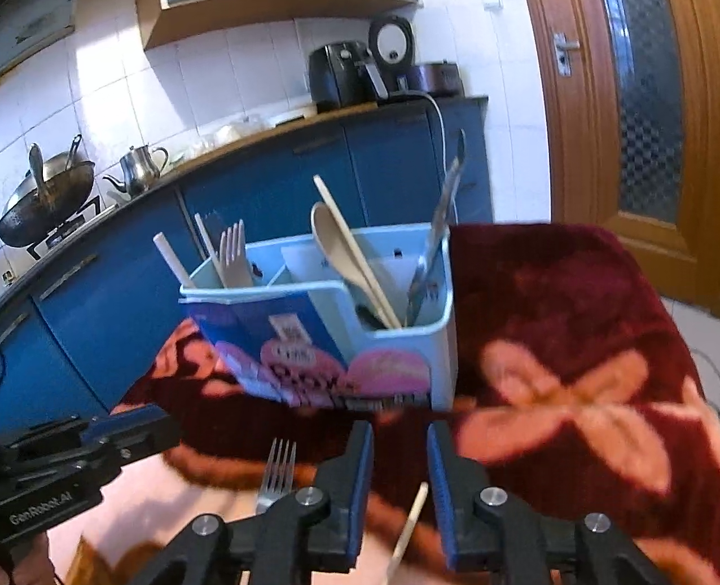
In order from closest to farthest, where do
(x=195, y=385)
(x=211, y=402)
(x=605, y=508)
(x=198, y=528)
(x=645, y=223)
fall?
1. (x=198, y=528)
2. (x=605, y=508)
3. (x=211, y=402)
4. (x=195, y=385)
5. (x=645, y=223)

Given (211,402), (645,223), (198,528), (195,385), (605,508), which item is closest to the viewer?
(198,528)

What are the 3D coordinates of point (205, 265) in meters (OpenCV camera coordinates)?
(-0.127, -0.025, 0.265)

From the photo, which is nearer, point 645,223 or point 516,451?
point 516,451

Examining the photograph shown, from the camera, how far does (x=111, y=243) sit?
1.825ft

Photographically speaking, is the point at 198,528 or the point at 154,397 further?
the point at 154,397

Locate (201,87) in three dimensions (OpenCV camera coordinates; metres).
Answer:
(-0.585, -0.760, 1.004)

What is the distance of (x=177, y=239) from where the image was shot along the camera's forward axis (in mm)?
658

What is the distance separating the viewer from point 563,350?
23.6 centimetres

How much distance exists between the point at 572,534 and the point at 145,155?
1.201 metres

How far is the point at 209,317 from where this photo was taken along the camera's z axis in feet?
0.731

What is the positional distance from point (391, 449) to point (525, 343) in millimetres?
137

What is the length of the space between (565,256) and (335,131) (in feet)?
2.342

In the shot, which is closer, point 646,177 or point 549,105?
point 646,177

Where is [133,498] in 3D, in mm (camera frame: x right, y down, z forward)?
(-199, 160, 206)

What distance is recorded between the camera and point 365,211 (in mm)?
1010

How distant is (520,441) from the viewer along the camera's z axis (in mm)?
177

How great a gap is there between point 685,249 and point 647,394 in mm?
1260

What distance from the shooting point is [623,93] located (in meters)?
0.814

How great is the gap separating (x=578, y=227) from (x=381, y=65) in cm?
120.6

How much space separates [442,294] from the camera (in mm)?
219

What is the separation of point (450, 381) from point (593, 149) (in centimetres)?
129.1

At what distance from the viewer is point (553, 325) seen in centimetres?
25.7
